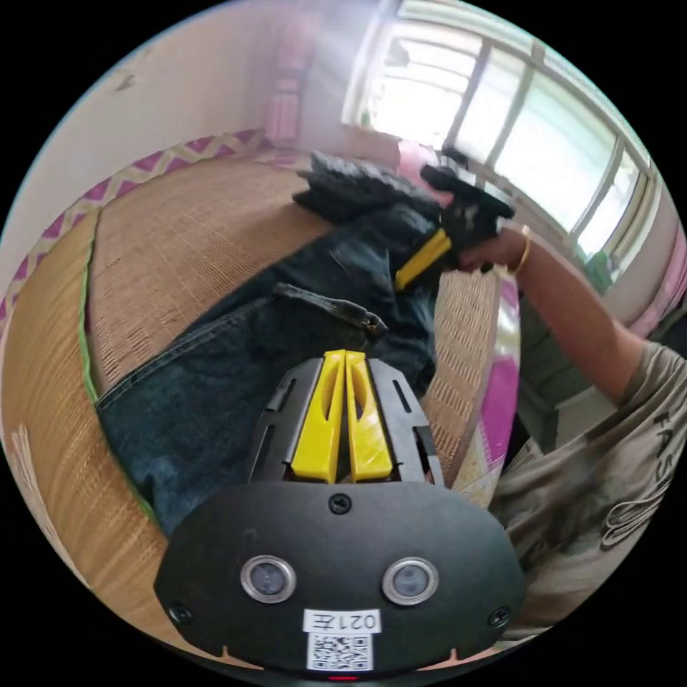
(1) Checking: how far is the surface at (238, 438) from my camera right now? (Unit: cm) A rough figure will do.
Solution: Estimated at 28 centimeters.
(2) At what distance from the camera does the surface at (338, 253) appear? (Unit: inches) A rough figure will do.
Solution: Estimated at 20 inches.
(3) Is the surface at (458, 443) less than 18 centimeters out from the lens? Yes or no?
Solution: No.
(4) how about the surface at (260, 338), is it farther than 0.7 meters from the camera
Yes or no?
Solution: No.
